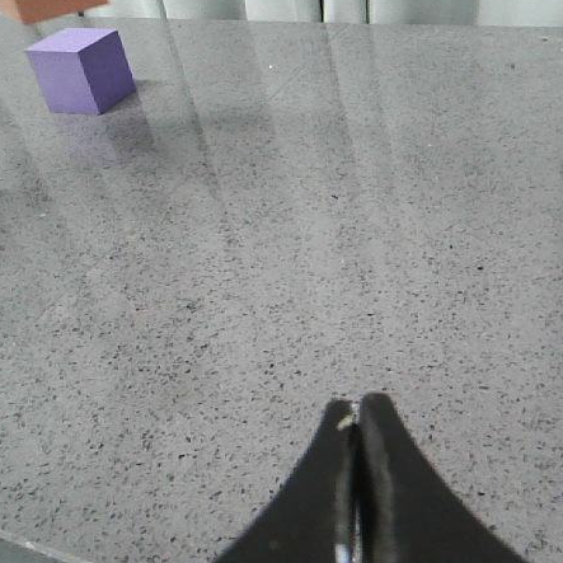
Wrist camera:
Q: distance between the orange cube at x=31, y=3 and the purple cube at x=78, y=62, in centimeters? A rough figure will do.
15

Let me know whether the purple cube at x=78, y=62 exceeds 15 cm in width.
No.

